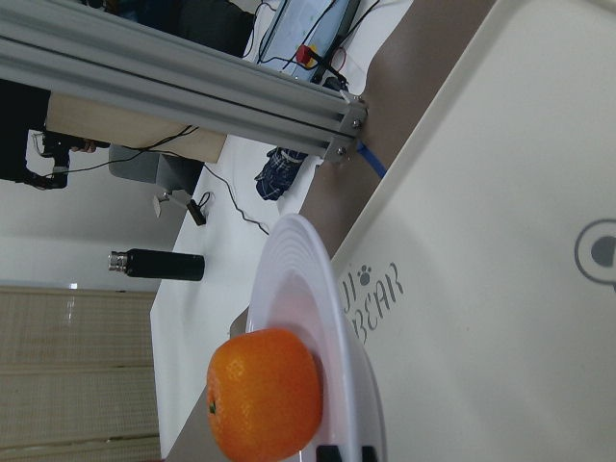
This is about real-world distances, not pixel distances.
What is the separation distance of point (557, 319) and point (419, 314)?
0.111m

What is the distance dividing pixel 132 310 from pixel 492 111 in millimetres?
2172

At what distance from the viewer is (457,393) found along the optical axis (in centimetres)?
31.4

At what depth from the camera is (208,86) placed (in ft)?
1.265

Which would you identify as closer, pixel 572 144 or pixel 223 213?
pixel 572 144

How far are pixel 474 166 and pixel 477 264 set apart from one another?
0.238 ft

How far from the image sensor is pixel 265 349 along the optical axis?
200 mm

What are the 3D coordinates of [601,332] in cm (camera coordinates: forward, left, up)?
(24.1, -15.8, -5.6)

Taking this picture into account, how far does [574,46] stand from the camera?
0.904 feet

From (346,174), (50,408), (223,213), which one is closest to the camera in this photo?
(346,174)

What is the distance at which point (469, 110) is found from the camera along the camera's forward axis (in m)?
0.340

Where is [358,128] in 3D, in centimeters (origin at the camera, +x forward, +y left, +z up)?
(45.7, -5.1, 10.4)

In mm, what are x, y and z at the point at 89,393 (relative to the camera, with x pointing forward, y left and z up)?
(1779, 882, -656)

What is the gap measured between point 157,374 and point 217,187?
0.683 meters

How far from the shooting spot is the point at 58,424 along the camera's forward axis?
63.86 inches

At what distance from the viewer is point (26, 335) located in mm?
1845

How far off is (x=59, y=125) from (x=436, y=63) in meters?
0.904

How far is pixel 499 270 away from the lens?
0.300m

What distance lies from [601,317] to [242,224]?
0.803 metres

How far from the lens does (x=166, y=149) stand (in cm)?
109.6

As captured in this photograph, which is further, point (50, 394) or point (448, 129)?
point (50, 394)

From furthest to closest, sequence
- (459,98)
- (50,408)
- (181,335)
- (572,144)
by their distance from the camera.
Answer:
1. (50,408)
2. (181,335)
3. (459,98)
4. (572,144)

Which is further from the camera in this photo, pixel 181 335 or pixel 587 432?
pixel 181 335
